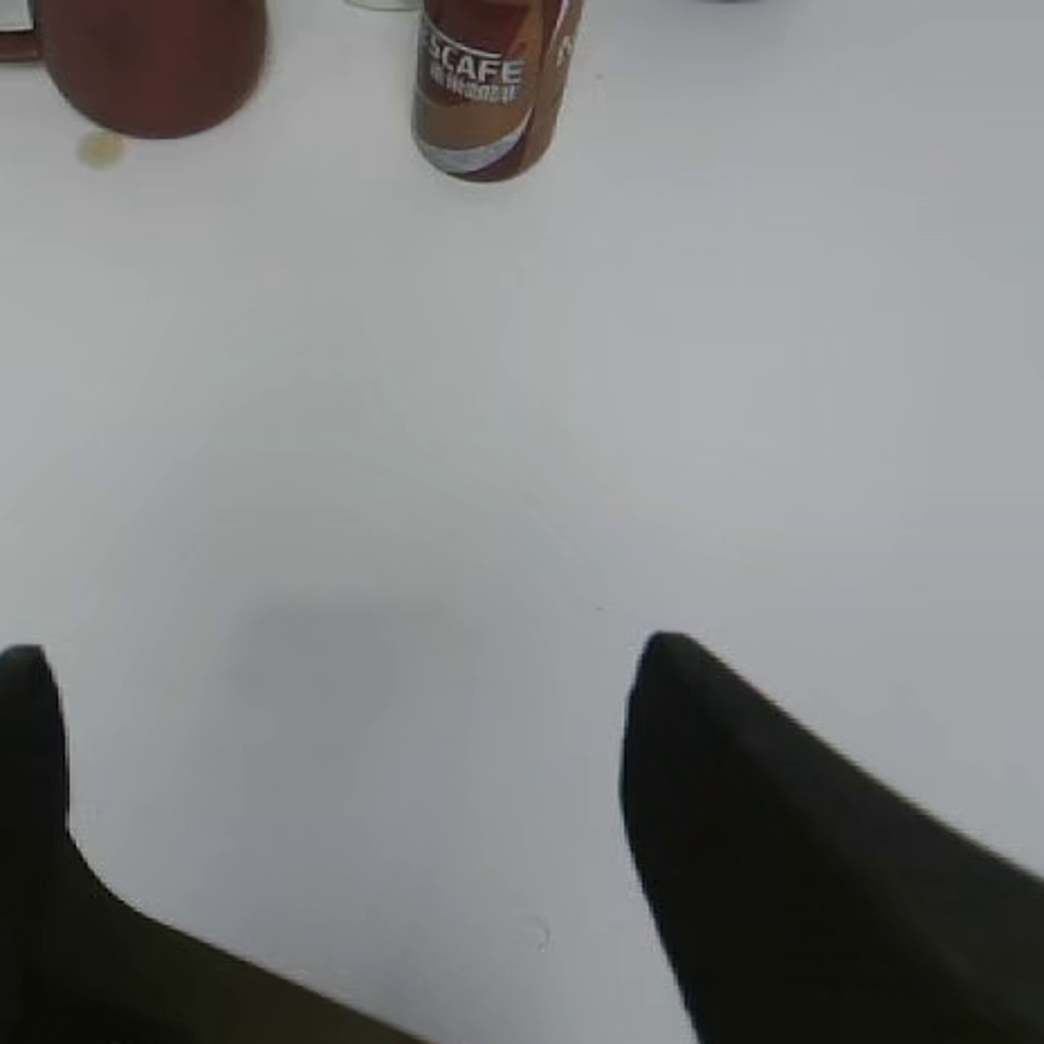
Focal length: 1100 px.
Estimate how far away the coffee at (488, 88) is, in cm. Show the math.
Actual size ≈ 5.6 cm
Endpoints: (413, 83), (563, 94)
Size in the image = sqrt((563 - 413)^2 + (94 - 83)^2) = 150 px
Depth = focal length * actual size / size in the image = 1100 * 5.6 / 150 = 41.1 cm
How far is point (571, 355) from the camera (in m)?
0.397
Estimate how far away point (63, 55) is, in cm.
41.6
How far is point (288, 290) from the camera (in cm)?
40.9
